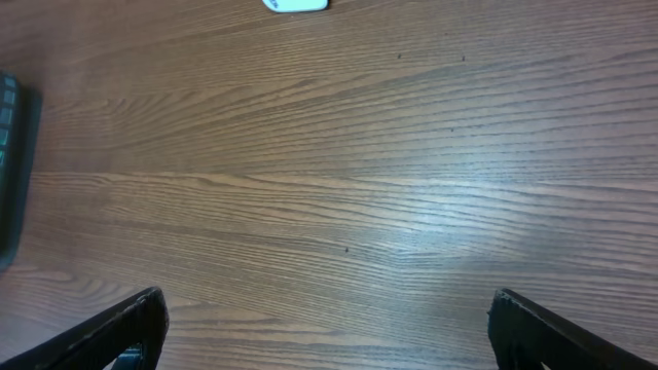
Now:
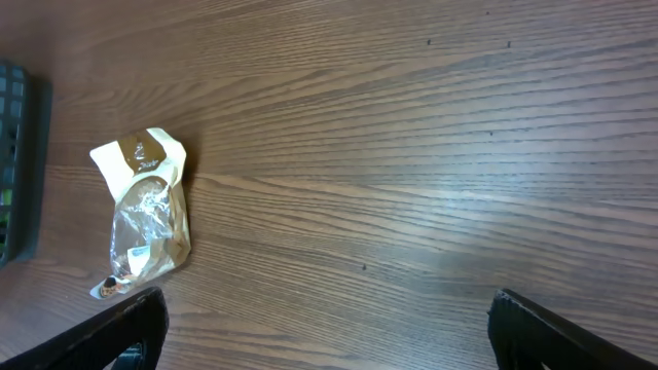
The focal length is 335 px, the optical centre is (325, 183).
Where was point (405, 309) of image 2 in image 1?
[383, 285]
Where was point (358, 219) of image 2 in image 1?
[340, 207]
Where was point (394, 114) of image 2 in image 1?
[371, 116]
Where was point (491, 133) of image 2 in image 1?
[452, 129]
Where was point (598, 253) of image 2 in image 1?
[539, 224]
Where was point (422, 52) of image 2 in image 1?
[393, 65]
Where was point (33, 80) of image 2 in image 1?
[23, 90]
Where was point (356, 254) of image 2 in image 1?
[339, 238]
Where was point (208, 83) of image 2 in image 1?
[202, 92]
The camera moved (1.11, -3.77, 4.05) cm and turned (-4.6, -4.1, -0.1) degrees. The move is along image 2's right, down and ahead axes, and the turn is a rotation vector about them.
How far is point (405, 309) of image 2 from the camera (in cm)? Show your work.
In image 1: (383, 285)
Lens distortion: small
With the camera's turn undone = (383, 285) rotated by (4.6, 4.1, 0.1) degrees = (406, 258)
Parallax in y = 258 − 309 = -51 px
Pixels from centre = 258 − 183 = 75 px
Depth = (focal length × move down − pixels from centre × move ahead) ÷ parallax = (335 × (-3.77) − 75 × 4.05) ÷ (-51) = (-1262.95 − 303.75) ÷ (-51) = -1566.7 ÷ (-51) = 30.7 cm
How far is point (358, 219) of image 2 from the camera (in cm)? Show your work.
In image 1: (340, 207)
Lens distortion: small
With the camera's turn undone = (340, 207) rotated by (4.6, 4.1, 0.1) degrees = (364, 180)
Parallax in y = 180 − 219 = -39 px
Pixels from centre = 180 − 183 = -3 px
Depth = (focal length × move down − pixels from centre × move ahead) ÷ parallax = (335 × (-3.77) − (-3) × 4.05) ÷ (-39) = (-1262.95 − (-12.15)) ÷ (-39) = -1250.8 ÷ (-39) = 32.1 cm
